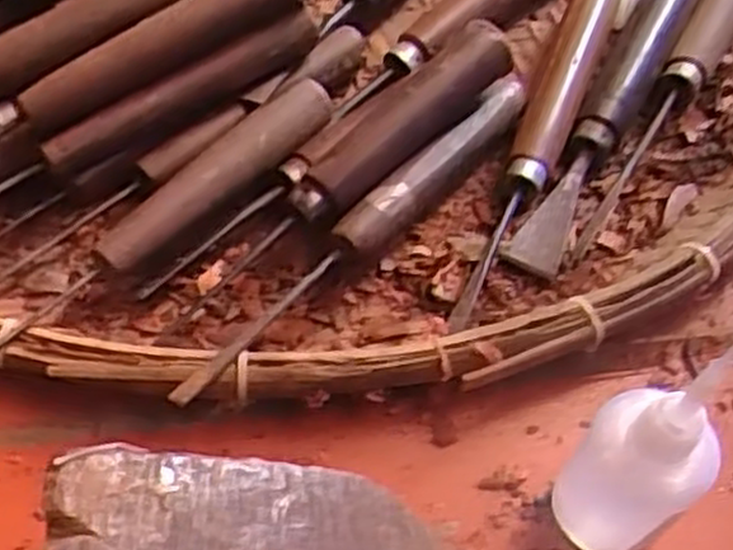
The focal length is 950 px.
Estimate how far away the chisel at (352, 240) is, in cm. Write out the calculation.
Edges: (169, 402), (524, 91)
True size ≈ 16.8 cm
Apparent size = sqrt((524 - 169)^2 + (402 - 91)^2) = 472 px
Distance = focal length * true size / apparent size = 950 * 16.8 / 472 = 33.8 cm
